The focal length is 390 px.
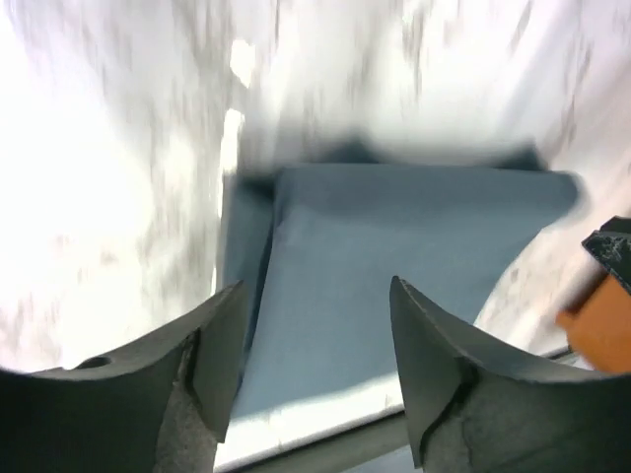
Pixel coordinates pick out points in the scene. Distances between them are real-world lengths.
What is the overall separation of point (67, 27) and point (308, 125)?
0.343 ft

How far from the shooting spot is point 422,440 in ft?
0.318

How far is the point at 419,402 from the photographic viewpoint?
0.100m

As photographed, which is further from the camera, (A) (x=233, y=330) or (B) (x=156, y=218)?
(B) (x=156, y=218)

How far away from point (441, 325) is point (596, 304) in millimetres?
533

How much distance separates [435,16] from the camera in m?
0.188

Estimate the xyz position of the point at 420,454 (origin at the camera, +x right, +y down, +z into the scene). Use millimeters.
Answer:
(26, 56, 100)

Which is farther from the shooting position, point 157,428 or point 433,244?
point 433,244

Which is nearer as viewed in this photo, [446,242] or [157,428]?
[157,428]

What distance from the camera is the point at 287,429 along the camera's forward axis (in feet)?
1.348

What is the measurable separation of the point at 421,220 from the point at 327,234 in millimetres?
62

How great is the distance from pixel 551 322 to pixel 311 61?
0.552 m

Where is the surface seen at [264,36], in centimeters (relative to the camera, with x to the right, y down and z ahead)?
(-2.4, -8.5, 16.2)

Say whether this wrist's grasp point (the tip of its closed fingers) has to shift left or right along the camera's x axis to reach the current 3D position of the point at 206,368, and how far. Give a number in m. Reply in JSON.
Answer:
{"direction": "left", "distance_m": 0.026}

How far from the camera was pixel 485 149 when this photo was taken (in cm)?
26.4

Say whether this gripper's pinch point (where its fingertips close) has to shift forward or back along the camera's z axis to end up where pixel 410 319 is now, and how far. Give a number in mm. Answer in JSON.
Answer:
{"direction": "back", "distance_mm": 41}

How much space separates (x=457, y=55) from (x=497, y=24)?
0.087 feet

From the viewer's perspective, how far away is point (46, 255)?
0.594ft

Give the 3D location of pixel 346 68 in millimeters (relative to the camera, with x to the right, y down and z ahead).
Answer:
(12, -82, 186)

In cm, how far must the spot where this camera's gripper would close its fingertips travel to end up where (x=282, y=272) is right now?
5.5

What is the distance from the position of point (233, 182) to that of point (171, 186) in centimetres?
3.0

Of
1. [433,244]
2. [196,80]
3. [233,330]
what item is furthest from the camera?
[433,244]

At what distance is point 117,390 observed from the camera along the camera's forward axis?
0.173 ft

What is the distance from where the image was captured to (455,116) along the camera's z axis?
0.769 feet

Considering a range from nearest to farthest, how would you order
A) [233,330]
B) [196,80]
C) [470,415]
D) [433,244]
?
[470,415] < [233,330] < [196,80] < [433,244]

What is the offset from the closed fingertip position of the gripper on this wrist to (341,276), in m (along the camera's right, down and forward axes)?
(0.013, 0.003, 0.073)

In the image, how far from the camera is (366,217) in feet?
0.657
